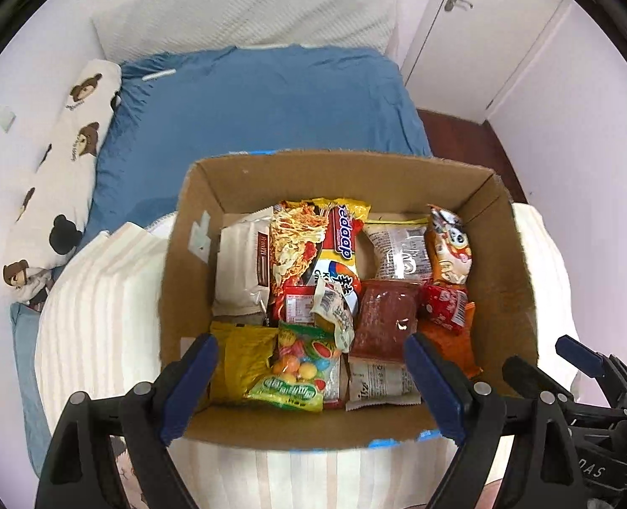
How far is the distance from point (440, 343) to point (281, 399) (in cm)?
17.1

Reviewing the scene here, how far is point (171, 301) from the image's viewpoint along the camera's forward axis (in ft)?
0.64

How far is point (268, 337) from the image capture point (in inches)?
9.60

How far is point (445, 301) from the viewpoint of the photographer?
0.23 meters

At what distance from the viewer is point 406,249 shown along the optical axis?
10.54 inches

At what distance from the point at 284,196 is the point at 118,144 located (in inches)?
36.85

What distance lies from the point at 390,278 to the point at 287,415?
18.1 cm

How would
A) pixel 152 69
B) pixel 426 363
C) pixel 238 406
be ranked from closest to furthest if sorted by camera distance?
pixel 426 363 < pixel 238 406 < pixel 152 69

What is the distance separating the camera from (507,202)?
0.22m

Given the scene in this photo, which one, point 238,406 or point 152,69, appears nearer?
point 238,406

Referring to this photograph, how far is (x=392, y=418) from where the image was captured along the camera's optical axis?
0.20 m

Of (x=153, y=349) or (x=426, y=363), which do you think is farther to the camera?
(x=153, y=349)

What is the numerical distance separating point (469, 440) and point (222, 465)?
301 mm

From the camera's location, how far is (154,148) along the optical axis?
2.470 feet

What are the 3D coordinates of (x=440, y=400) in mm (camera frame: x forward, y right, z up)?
(72, 45, -51)

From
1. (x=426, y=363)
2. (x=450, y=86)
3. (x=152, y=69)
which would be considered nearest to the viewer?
(x=426, y=363)

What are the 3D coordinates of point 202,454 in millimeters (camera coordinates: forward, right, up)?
(217, -132, -237)

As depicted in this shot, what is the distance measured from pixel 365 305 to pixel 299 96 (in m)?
0.95

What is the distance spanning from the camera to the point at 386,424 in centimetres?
18.5

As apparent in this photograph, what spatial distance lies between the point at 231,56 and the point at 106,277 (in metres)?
1.22

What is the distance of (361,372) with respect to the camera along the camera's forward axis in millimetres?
243

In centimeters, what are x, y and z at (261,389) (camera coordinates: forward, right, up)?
(22.1, -5.0, -13.0)
